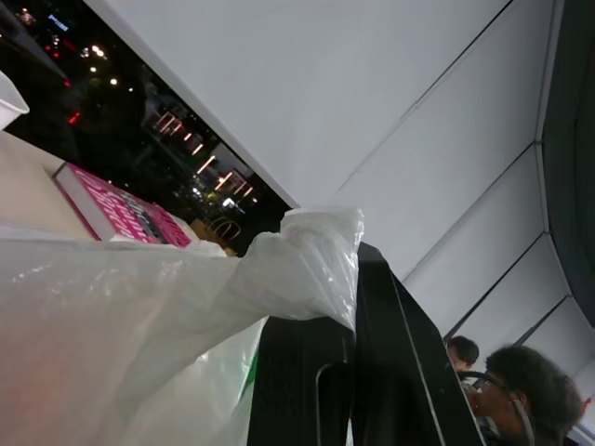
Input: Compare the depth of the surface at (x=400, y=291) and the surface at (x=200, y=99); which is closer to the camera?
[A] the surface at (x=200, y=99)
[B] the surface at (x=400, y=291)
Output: [B]
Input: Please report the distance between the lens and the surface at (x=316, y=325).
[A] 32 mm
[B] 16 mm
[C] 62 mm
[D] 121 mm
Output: [C]
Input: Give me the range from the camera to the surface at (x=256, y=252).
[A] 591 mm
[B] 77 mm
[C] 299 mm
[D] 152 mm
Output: [B]
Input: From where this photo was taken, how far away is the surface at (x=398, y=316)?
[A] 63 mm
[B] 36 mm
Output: [A]
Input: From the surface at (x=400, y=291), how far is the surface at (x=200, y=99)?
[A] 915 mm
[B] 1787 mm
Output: [A]
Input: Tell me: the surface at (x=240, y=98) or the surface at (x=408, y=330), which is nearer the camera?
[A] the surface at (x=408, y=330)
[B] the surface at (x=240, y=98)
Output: [A]
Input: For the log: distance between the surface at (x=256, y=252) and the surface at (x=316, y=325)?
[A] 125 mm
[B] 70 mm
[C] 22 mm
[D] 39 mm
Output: [C]
